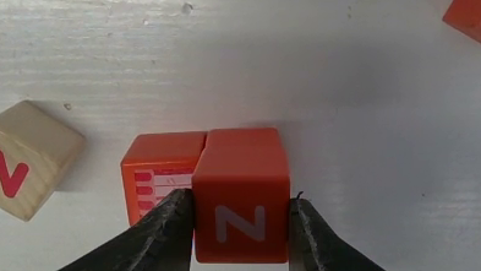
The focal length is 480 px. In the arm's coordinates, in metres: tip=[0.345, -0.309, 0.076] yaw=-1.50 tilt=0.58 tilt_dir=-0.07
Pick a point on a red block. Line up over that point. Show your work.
Red block: at (241, 174)
Spot straight below the gripper: (239, 205)
Offset right in the picture ≈ 0.001 m
Offset up in the picture ≈ 0.012 m
Picture right, in the arm's axes = (cos(yaw), sin(yaw)) = (cos(-1.50), sin(-1.50)) = (0.071, -0.997)
Picture up, in the arm's axes = (-sin(yaw), cos(yaw)) = (0.997, 0.071)
Move = offset right × picture right + offset up × picture up = 0.001 × (0.071, -0.997) + 0.012 × (0.997, 0.071) = (0.012, 0.000) m
New position = tip + move = (0.345, -0.309) + (0.012, 0.000) = (0.357, -0.309) m
Length of the move = √(0.012² + 0.000²) = 0.012 m
Already lined up (within 0.02 m)? 0.012 < 0.02, so yes
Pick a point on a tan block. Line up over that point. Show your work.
Tan block: at (23, 152)
Spot straight below the gripper: (239, 205)
Offset right in the picture ≈ -0.077 m
Offset up in the picture ≈ 0.008 m
Picture right, in the arm's axes = (cos(yaw), sin(yaw)) = (cos(-1.50), sin(-1.50)) = (0.071, -0.997)
Picture up, in the arm's axes = (-sin(yaw), cos(yaw)) = (0.997, 0.071)
Move = offset right × picture right + offset up × picture up = -0.077 × (0.071, -0.997) + 0.008 × (0.997, 0.071) = (0.003, 0.077) m
New position = tip + move = (0.345, -0.309) + (0.003, 0.077) = (0.348, -0.232) m
Length of the move = √(0.003² + 0.077²) = 0.077 m
Already lined up (within 0.02 m)? 0.077 ≥ 0.02, so no
